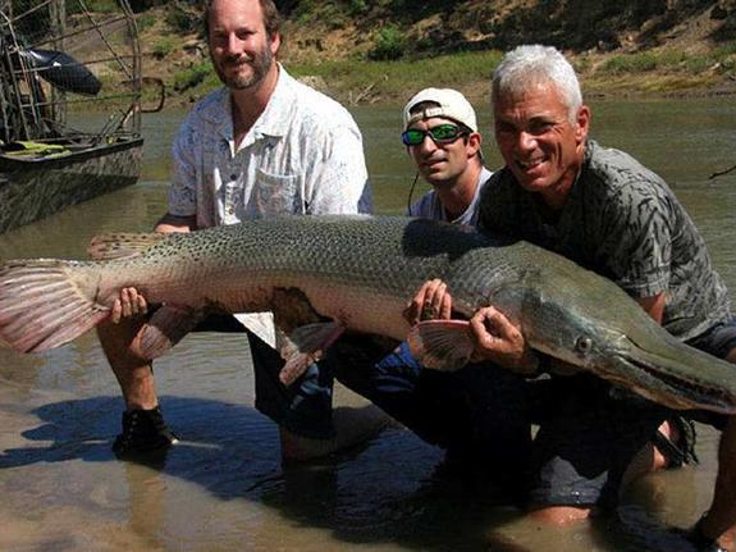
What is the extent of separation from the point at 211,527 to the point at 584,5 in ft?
125

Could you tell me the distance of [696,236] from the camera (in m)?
3.88

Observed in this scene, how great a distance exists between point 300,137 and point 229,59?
0.43 meters

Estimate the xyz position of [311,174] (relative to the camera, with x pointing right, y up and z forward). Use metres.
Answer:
(-0.24, 0.43, 4.74)

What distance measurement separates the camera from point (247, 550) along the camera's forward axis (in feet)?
13.0

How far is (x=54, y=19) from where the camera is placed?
49.7ft

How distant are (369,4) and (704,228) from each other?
42.6 meters

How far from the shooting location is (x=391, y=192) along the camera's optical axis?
13.6 metres

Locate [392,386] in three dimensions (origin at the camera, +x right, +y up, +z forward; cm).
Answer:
(10, -45, 458)

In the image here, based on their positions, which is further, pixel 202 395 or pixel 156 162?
pixel 156 162

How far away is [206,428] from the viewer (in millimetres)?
5328

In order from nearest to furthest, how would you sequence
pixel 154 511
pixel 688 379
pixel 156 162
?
pixel 688 379
pixel 154 511
pixel 156 162

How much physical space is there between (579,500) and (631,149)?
13.9m

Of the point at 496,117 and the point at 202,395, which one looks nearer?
the point at 496,117

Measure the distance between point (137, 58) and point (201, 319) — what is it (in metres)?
9.96

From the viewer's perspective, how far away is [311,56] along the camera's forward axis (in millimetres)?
47338

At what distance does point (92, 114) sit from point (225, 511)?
113 feet

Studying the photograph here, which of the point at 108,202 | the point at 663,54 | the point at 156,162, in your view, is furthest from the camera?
the point at 663,54

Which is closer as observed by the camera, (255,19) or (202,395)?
(255,19)

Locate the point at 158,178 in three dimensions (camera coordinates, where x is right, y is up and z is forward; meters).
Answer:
(-3.20, 1.48, 17.19)

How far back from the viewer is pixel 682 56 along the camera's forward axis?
104ft

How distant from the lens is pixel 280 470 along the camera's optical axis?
4766mm

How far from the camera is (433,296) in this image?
12.6ft
